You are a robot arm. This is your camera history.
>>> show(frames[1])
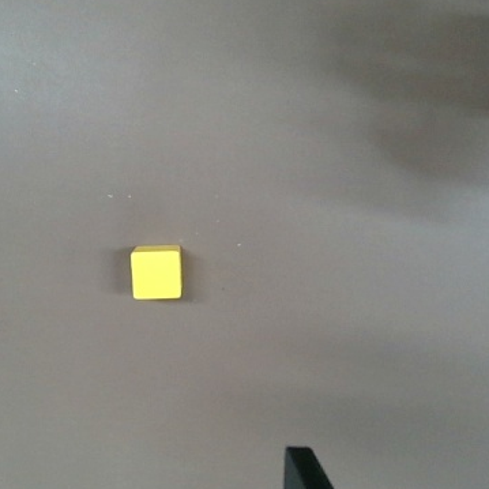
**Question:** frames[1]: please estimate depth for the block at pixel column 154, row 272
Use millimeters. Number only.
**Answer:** 543

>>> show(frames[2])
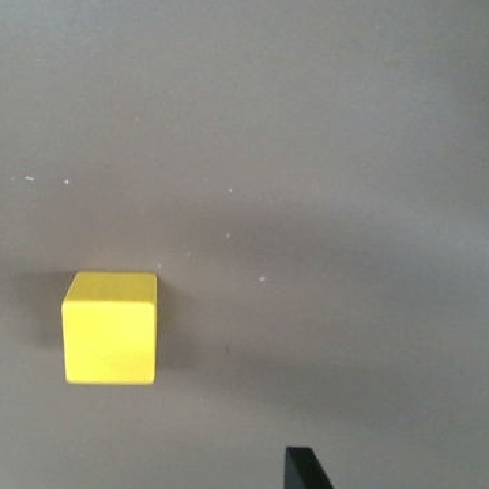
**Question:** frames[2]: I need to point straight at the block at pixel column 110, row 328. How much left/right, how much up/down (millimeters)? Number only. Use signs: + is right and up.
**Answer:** -19, +13

